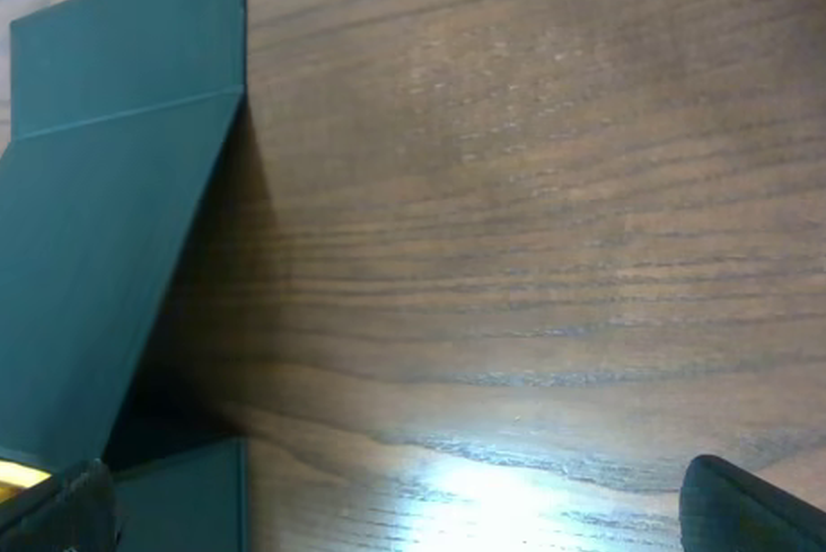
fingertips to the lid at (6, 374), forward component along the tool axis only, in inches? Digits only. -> 5.8
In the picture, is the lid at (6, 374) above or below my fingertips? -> above
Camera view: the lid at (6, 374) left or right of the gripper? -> left
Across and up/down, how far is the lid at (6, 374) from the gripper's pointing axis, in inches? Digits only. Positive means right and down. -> [-6.8, 2.8]
